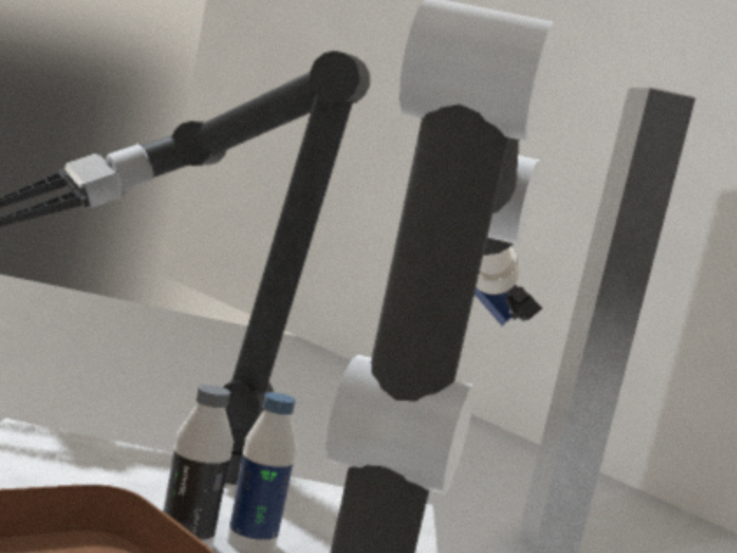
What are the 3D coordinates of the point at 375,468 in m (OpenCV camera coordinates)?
(0.006, 0.158, 0.979)

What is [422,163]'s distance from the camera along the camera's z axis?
0.95 m

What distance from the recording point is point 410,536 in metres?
1.00

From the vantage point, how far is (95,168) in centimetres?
143.5

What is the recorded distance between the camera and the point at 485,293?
1479mm

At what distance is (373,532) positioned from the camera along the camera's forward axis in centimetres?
98.4

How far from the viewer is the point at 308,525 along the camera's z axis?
4.142 feet

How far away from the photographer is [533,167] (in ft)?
4.20

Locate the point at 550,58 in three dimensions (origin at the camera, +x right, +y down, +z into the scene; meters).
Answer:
(0.146, -0.174, 0.966)

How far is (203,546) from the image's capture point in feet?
3.37

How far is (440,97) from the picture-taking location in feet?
3.04
